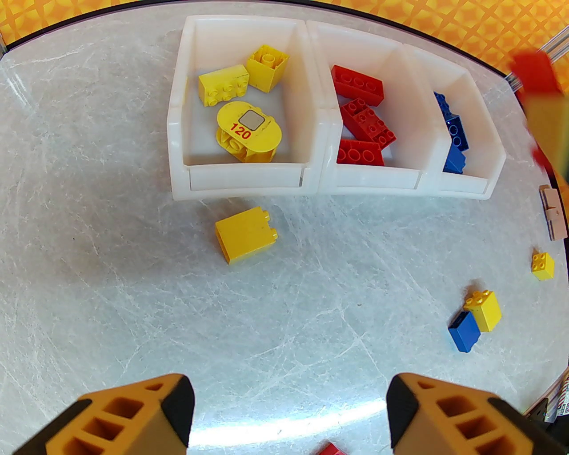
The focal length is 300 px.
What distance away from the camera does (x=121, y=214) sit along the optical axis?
24.1 cm

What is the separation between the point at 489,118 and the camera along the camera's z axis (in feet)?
0.92

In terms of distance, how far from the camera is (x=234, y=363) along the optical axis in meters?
0.23

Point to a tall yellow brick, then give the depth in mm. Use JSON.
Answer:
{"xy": [245, 233], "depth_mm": 230}

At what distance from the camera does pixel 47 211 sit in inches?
8.75

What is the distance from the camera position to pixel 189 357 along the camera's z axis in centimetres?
22.8

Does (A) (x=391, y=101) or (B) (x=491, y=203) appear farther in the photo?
(B) (x=491, y=203)

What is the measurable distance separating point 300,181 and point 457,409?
0.674 feet

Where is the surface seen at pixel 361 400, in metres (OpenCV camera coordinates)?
(0.076, 0.156, 0.250)

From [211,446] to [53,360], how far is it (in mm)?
169

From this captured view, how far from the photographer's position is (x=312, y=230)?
0.906 ft

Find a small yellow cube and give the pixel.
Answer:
[543,266]

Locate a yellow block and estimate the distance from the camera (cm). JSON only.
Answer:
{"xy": [482, 309], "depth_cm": 26.8}

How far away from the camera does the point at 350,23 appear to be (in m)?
0.37

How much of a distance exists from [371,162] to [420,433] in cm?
26.1

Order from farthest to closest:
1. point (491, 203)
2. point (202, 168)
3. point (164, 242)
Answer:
1. point (491, 203)
2. point (164, 242)
3. point (202, 168)

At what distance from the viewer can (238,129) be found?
0.803ft

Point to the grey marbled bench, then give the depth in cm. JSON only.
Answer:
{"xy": [133, 289], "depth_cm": 23.0}

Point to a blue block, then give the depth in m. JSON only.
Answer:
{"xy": [465, 330], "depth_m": 0.275}

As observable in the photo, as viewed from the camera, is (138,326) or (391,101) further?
(391,101)

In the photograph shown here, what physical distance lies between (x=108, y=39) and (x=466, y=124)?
1.647 ft

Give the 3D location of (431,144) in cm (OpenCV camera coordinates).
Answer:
(14.2, -9.0, 24.7)
